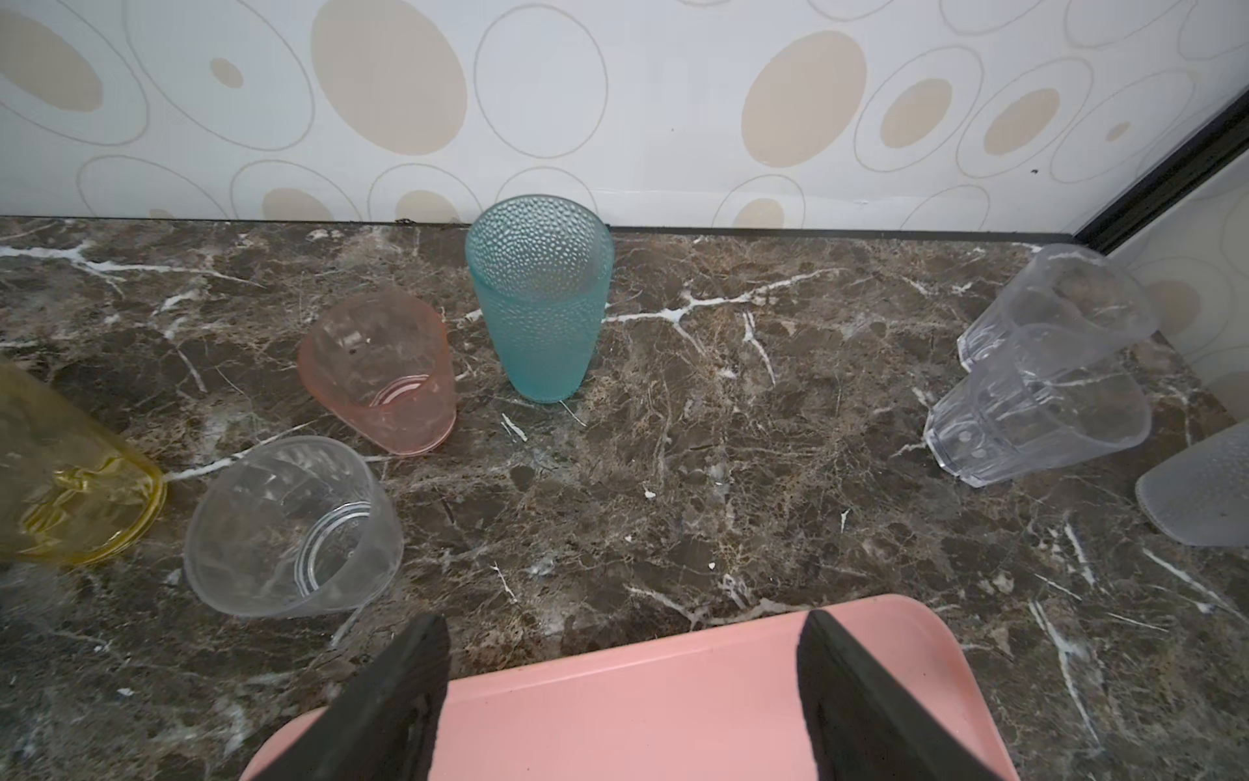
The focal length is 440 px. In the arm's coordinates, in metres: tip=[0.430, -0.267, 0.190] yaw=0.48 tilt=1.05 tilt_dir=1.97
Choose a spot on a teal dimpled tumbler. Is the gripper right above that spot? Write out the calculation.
Teal dimpled tumbler: at (540, 248)
Going straight down, the gripper lands at: (571, 676)
Error right in the picture ≈ -0.033 m
Error up in the picture ≈ 0.198 m
Picture right, in the arm's axes = (cos(yaw), sin(yaw)) = (cos(0.48), sin(0.48)) = (0.887, 0.462)
Picture up, in the arm's axes = (-sin(yaw), cos(yaw)) = (-0.462, 0.887)
Move = error right × picture right + error up × picture up = -0.033 × (0.887, 0.462) + 0.198 × (-0.462, 0.887) = (-0.121, 0.160) m
New position = tip + move = (0.430, -0.267) + (-0.121, 0.160) = (0.309, -0.107) m
Distance to move = √((-0.121)² + 0.160²) = 0.201 m
Lined up (within 0.02 m)? 0.201 ≥ 0.02, so no
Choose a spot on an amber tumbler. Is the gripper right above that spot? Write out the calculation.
Amber tumbler: at (384, 323)
Going straight down, the gripper lands at: (571, 676)
Error right in the picture ≈ -0.125 m
Error up in the picture ≈ 0.171 m
Picture right, in the arm's axes = (cos(yaw), sin(yaw)) = (cos(0.48), sin(0.48)) = (0.887, 0.462)
Picture up, in the arm's axes = (-sin(yaw), cos(yaw)) = (-0.462, 0.887)
Move = error right × picture right + error up × picture up = -0.125 × (0.887, 0.462) + 0.171 × (-0.462, 0.887) = (-0.190, 0.094) m
New position = tip + move = (0.430, -0.267) + (-0.190, 0.094) = (0.240, -0.173) m
Distance to move = √((-0.190)² + 0.094²) = 0.212 m
Lined up (within 0.02 m)? 0.212 ≥ 0.02, so no
